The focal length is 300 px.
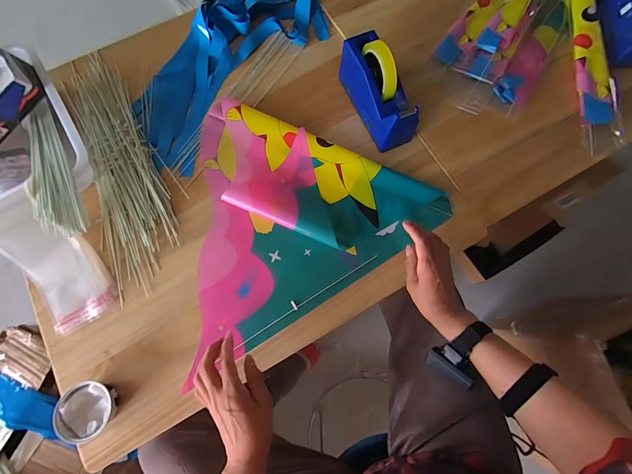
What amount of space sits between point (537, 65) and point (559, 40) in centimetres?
9.6

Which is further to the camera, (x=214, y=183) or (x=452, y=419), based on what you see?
(x=214, y=183)

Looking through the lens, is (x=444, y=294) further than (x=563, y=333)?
No

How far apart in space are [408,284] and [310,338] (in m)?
0.196

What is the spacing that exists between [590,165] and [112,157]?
0.923 meters

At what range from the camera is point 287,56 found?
0.681 meters

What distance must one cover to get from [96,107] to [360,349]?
97.6 centimetres

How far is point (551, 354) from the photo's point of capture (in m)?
0.749

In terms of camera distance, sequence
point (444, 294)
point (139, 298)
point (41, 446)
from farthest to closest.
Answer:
point (41, 446) > point (139, 298) > point (444, 294)

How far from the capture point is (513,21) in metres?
0.647

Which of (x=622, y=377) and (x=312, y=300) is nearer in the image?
(x=312, y=300)

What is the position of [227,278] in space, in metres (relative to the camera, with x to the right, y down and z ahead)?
(-0.159, 0.074, 0.549)

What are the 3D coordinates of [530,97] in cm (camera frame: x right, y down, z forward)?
(46.1, -30.0, 65.4)

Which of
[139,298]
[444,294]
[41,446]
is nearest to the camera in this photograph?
[444,294]

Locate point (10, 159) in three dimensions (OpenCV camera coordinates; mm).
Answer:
(-624, -159, 622)

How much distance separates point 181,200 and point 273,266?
221mm

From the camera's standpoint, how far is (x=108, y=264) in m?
0.552

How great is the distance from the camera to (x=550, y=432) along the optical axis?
13.83 inches

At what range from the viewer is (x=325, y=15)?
707 millimetres

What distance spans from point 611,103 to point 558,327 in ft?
1.726

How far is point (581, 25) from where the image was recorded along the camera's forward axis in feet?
2.182

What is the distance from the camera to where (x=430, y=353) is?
0.465 m

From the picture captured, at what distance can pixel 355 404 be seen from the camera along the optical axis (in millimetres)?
1009
